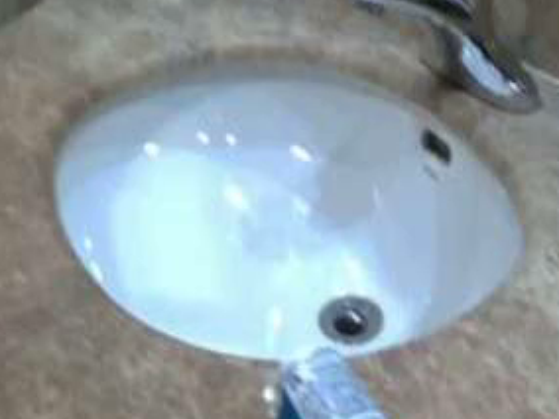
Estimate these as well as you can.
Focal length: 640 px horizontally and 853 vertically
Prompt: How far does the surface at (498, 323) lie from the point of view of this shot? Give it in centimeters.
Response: It's roughly 33.3 cm from the lens.

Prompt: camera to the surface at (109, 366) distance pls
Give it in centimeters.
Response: 31.9 cm or so.

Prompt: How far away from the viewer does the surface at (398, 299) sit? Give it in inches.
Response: The surface at (398, 299) sits about 14.7 in away.

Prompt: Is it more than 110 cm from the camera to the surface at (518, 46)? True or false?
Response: false

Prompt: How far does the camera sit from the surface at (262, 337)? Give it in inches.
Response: I'd estimate 14.3 in.

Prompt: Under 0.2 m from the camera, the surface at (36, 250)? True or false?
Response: false

